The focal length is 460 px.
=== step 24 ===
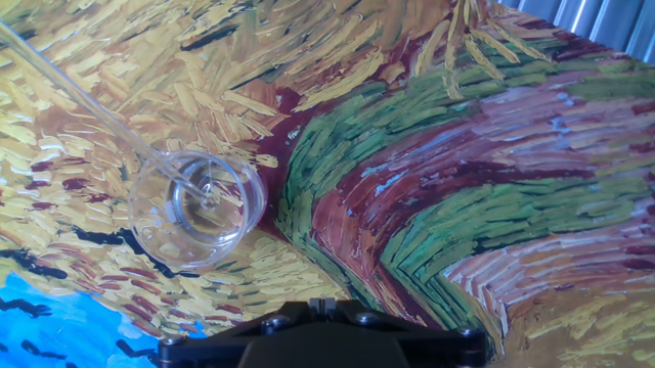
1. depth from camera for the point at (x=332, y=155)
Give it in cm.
47.3
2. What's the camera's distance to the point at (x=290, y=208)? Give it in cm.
47.6
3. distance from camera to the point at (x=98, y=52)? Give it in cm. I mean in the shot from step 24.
47.2
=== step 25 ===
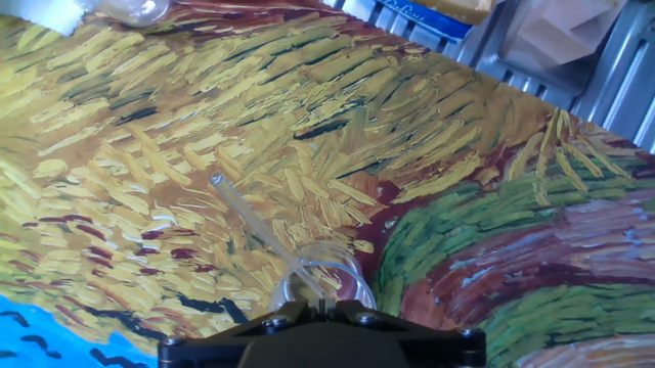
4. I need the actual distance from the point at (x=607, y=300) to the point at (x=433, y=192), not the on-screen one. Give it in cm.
23.0
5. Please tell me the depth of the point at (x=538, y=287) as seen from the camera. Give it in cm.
51.6
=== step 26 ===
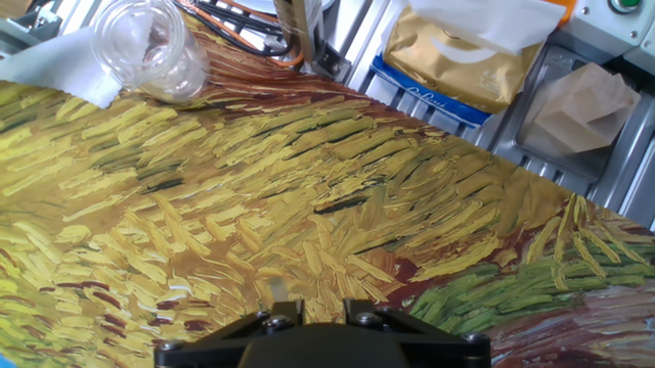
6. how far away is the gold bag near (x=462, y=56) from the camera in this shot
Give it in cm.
44.4
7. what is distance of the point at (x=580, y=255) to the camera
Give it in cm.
51.1
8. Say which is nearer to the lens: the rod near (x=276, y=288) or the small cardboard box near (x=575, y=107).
small cardboard box
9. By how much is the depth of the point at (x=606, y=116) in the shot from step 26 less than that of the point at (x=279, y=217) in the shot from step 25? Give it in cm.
7.8
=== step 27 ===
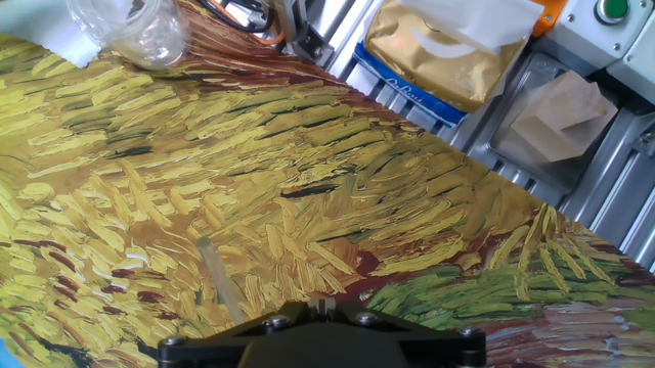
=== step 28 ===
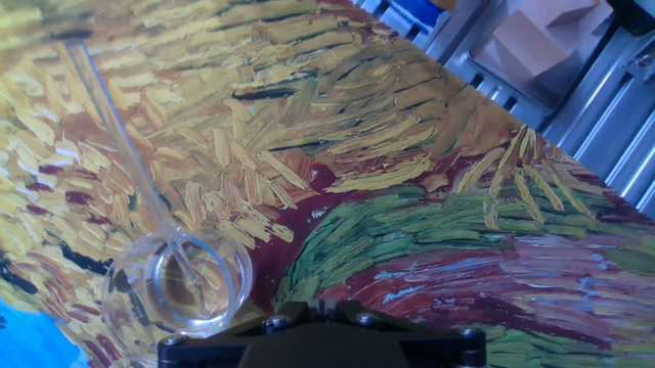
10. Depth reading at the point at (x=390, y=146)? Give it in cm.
45.4
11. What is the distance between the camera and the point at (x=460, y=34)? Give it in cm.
46.2
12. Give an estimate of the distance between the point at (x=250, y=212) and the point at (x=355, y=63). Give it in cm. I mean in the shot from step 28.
17.9
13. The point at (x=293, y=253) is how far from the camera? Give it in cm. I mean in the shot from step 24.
47.7
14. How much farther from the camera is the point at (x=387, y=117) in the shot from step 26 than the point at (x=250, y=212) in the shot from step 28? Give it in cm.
7.1
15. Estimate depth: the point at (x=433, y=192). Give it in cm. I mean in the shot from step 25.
50.7
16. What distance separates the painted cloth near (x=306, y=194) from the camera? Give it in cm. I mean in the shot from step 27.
50.6
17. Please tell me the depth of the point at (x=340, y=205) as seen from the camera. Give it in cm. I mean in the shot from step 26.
51.3
